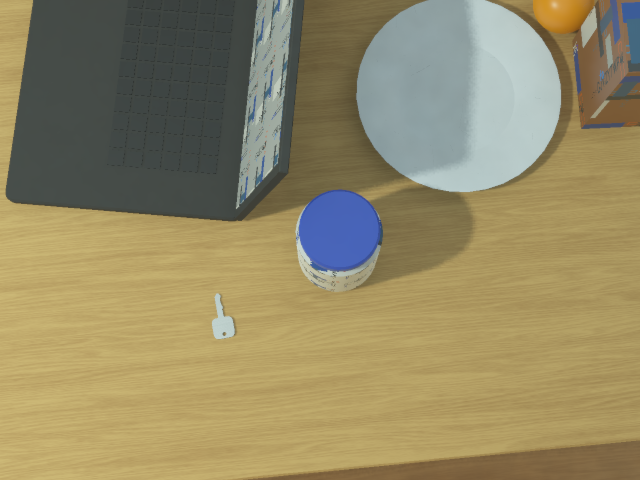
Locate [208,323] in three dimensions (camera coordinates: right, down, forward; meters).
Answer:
(-0.112, 0.084, 1.063)

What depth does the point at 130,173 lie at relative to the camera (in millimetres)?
1079

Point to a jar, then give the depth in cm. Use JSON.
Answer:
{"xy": [338, 240], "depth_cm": 95.1}

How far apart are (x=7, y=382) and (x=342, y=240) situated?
37.2 centimetres

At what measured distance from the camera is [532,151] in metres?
1.08

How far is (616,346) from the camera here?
105.9 cm

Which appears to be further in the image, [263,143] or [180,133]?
[180,133]

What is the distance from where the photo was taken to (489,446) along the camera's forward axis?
1040 mm

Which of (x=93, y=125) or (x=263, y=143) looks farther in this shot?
(x=93, y=125)

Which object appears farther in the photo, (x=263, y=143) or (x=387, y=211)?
(x=387, y=211)

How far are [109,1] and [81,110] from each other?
0.12 meters

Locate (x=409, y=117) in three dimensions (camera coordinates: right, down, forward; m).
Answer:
(0.093, -0.127, 1.099)

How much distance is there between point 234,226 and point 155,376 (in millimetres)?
170

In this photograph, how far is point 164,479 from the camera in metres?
1.03

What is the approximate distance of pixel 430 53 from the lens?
1.11 m

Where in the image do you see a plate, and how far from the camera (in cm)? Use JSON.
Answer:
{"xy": [458, 94], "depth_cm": 110.4}

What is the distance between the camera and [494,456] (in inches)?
74.55

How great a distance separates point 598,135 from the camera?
1.10 meters

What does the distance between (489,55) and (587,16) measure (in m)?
0.10
